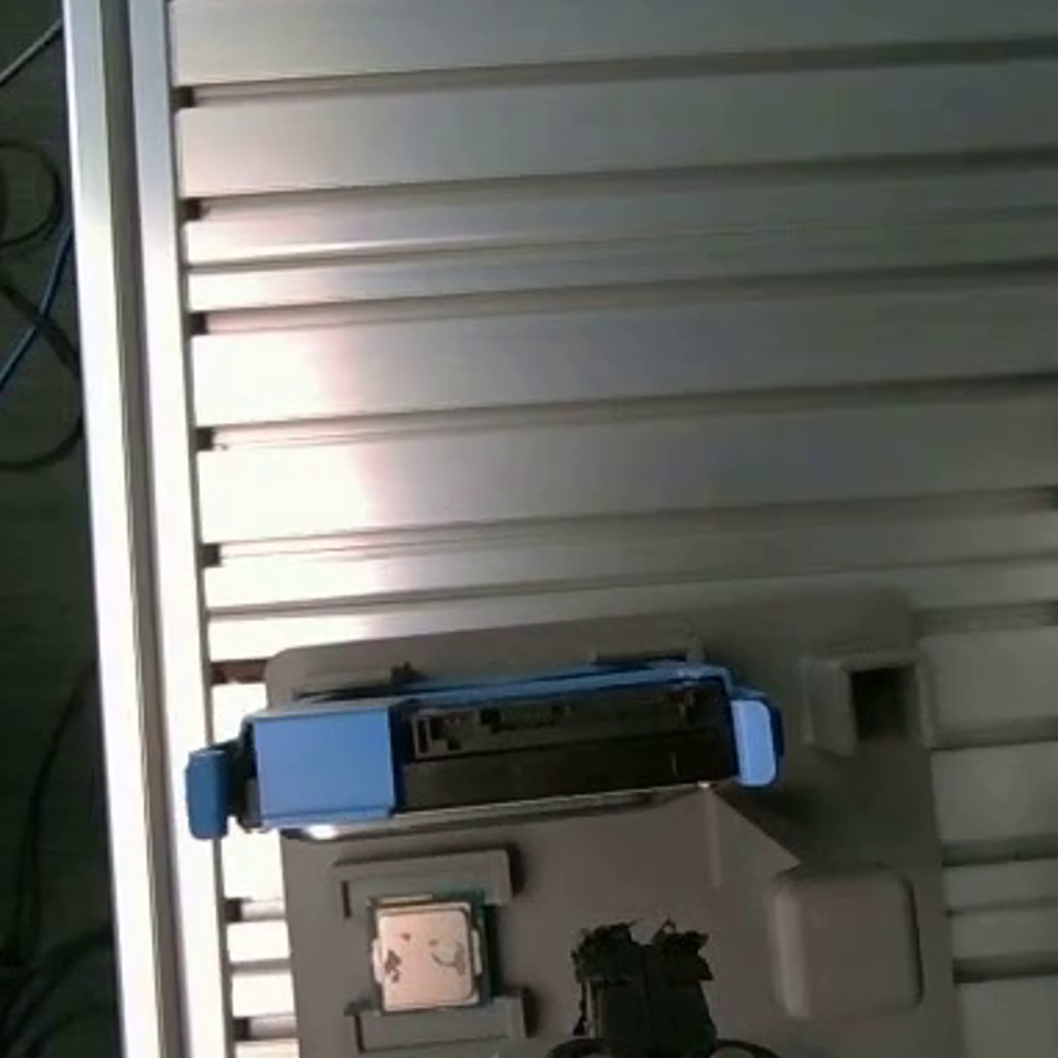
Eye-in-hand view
Verify: width of the small square silver processor chip at (427, 954) > 60 mm?
A. Yes
B. No
B
